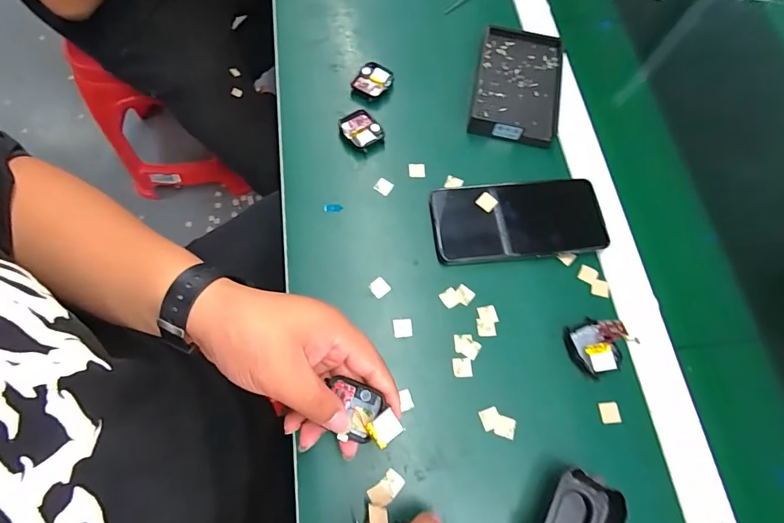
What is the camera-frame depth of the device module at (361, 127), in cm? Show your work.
Opposite edges: (351, 113), (370, 148)
True span across the line of sight ≈ 4.1 cm
Apparent span = √((370 - 351)² + (148 - 113)²) = 40 px
Focal length ≈ 410 px
Distance = focal length × true span / apparent span = 410 × 4.1 / 40 = 42.0 cm
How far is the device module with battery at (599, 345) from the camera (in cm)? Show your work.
Opposite edges: (563, 339), (636, 339)
True span across the line of sight ≈ 6.2 cm
Apparent span = 636 - 563 = 73 px
Distance = focal length × true span / apparent span = 410 × 6.2 / 73 = 34.8 cm
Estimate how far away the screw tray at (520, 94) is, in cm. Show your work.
Opposite edges: (527, 31), (508, 140)
True span across the line of sight ≈ 12.3 cm
Apparent span = √((527 - 508)² + (140 - 31)²) = 111 px
Distance = focal length × true span / apparent span = 410 × 12.3 / 111 = 45.4 cm
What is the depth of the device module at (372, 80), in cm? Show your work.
Opposite edges: (383, 66), (362, 97)
True span across the line of sight ≈ 4.0 cm
Apparent span = √((383 - 362)² + (97 - 66)²) = 37 px
Distance = focal length × true span / apparent span = 410 × 4.0 / 37 = 44.3 cm
